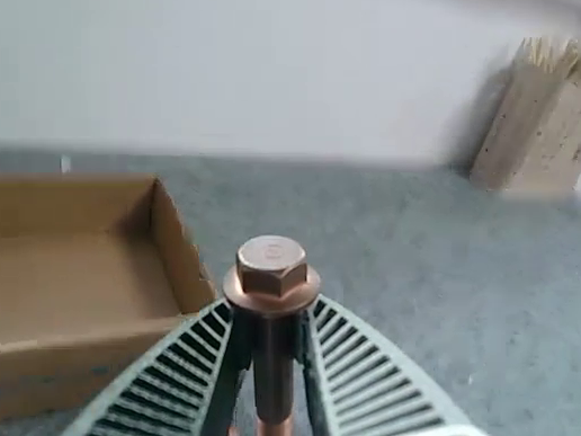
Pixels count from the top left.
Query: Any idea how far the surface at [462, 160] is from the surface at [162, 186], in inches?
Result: 18.2 inches
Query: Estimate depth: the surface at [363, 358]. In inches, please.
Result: About 3.9 inches.
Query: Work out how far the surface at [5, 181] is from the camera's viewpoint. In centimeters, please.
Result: Maybe 31.4 centimeters.
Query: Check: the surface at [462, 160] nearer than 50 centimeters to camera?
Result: no
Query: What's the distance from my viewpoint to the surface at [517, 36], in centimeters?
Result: Approximately 60.4 centimeters.
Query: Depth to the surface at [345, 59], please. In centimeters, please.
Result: Depth: 52.6 centimeters.
